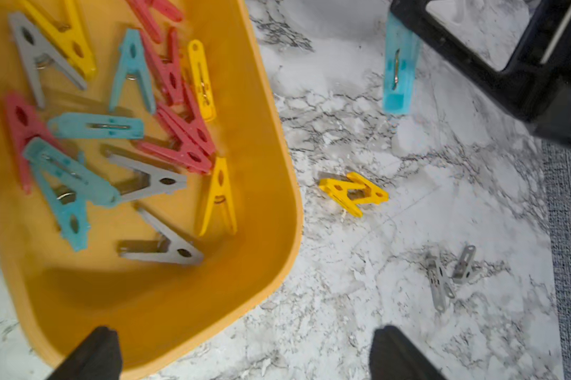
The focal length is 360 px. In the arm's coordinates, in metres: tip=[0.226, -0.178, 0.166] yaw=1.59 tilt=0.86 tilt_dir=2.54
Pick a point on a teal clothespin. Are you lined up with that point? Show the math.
Teal clothespin: pixel (399, 70)
Where the gripper would land if lowered vertically: (100, 271)
Error right in the picture: about 0.127 m
Error up in the picture: about 0.107 m
Picture right, in the arm's axes = (cos(yaw), sin(yaw)) = (cos(1.59), sin(1.59)) = (-0.019, 1.000)
Picture up, in the arm's axes = (-sin(yaw), cos(yaw)) = (-1.000, -0.019)
Move = error right * picture right + error up * picture up = 0.127 * (-0.019, 1.000) + 0.107 * (-1.000, -0.019) = (-0.109, 0.125) m
New position = tip + move = (0.226, -0.178) + (-0.109, 0.125) = (0.117, -0.053) m
Length of the move = sqrt((-0.109)^2 + 0.125^2) = 0.166 m
Lined up (within 0.02 m)? 0.166 >= 0.02, so no
